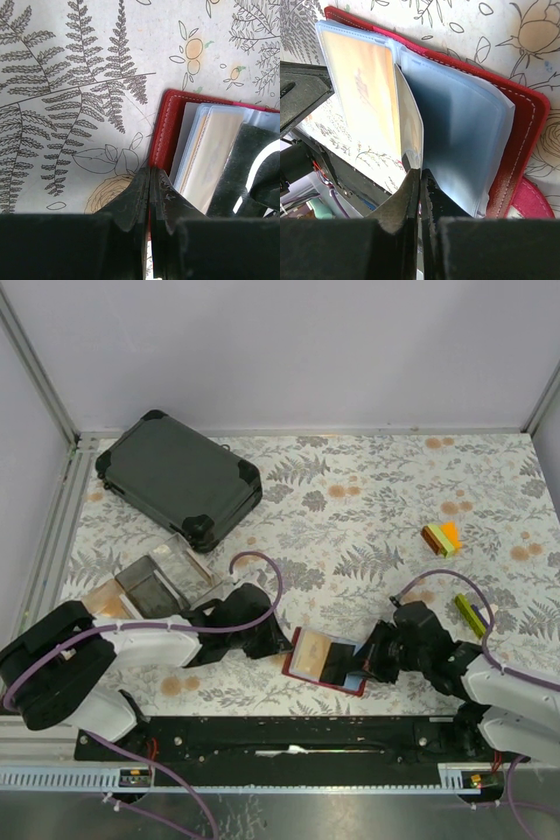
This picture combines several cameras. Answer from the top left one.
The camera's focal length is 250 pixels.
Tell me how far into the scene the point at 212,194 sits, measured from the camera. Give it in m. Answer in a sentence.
The camera is separated from the point at 212,194 by 0.186 m.
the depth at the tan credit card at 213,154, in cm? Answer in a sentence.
The tan credit card at 213,154 sits 16.4 cm from the camera.
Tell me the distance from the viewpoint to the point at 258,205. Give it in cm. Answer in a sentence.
The estimated depth of the point at 258,205 from the camera is 20.7 cm.
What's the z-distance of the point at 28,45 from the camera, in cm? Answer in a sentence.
From the viewpoint of this photo, the point at 28,45 is 9.5 cm away.
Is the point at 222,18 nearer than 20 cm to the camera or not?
yes
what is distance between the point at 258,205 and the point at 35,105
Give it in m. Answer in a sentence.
Between the point at 258,205 and the point at 35,105, the distance is 0.190 m.
